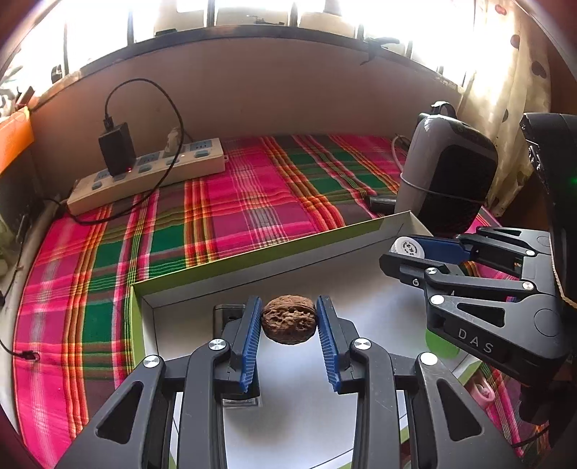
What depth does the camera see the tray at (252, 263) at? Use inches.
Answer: 6.0 in.
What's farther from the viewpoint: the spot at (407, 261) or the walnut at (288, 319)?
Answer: The spot at (407, 261).
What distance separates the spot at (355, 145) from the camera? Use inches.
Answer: 15.2 in.
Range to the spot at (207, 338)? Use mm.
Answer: 136 mm.
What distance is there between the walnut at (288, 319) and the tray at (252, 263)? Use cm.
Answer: 5.9 cm.
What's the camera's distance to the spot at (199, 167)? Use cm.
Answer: 26.2 cm.
